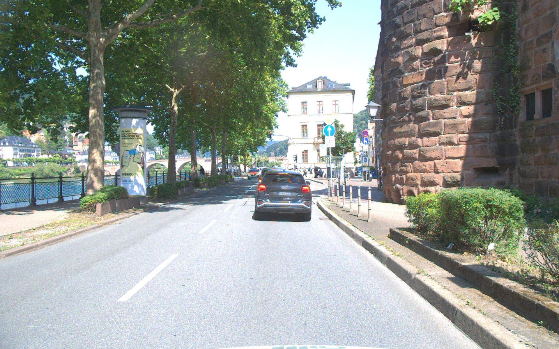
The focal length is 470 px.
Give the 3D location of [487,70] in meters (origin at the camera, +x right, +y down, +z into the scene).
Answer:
(6.56, -3.10, 15.13)

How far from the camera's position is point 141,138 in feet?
71.4

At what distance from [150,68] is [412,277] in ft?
79.7

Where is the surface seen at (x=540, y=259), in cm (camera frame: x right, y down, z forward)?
(272, 89, 498)

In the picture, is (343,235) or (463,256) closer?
(463,256)

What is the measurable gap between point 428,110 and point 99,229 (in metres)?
11.3

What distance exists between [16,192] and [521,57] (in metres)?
18.4

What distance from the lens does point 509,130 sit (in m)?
15.0

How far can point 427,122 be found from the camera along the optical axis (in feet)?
53.3

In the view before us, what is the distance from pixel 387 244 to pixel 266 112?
41505 millimetres

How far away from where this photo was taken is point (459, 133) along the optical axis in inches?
614

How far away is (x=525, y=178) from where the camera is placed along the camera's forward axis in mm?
14690

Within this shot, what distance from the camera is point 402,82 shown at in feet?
56.4

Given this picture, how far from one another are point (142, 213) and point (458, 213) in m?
14.1

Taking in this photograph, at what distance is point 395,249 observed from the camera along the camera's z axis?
810cm

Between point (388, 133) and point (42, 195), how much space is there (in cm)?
1467

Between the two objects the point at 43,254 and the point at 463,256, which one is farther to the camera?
the point at 43,254

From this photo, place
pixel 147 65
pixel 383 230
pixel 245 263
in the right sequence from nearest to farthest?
pixel 245 263
pixel 383 230
pixel 147 65

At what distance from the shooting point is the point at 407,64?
55.6 ft

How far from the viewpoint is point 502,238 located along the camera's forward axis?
651cm

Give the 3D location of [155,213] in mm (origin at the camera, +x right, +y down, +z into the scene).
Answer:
(-4968, 1553, 18164)

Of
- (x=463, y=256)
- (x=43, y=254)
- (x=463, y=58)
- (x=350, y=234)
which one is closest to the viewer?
(x=463, y=256)

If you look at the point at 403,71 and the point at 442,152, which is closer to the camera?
the point at 442,152
